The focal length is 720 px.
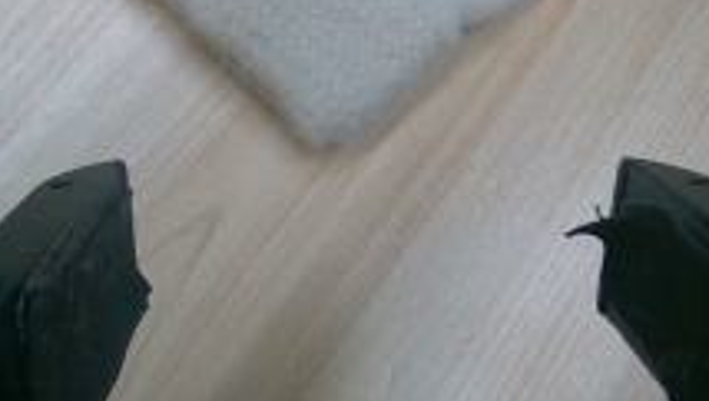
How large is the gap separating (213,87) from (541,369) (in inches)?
4.19

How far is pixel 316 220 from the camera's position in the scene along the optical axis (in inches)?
6.89

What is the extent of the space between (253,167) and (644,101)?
0.361 feet

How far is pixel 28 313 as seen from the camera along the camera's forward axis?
71 mm

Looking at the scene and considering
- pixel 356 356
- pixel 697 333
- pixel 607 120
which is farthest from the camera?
pixel 607 120

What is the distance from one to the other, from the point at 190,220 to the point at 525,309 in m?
0.085

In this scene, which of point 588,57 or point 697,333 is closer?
point 697,333

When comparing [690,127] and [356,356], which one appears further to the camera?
[690,127]

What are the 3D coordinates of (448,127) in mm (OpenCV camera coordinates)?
(24, -19, 189)

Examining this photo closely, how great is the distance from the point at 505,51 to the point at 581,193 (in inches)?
1.72

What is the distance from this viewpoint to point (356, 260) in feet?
0.572

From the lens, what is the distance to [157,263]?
165mm

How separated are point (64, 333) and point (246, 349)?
8.7 centimetres

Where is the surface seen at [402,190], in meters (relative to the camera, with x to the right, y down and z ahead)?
(0.012, -0.002, 0.182)

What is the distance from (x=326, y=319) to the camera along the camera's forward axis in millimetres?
169

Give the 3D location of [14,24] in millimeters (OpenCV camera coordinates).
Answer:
(-84, -43, 174)

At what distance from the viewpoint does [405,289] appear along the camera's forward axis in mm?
175

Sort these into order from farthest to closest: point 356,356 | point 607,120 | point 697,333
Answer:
point 607,120
point 356,356
point 697,333

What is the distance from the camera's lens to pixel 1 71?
171 millimetres

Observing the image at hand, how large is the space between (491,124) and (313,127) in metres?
0.050

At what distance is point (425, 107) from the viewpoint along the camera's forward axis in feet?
0.621

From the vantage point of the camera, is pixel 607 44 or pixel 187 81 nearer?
pixel 187 81

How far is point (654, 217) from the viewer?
0.321 ft
